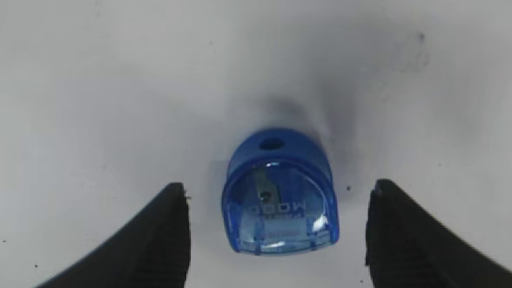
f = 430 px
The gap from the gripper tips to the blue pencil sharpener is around 0.4in.
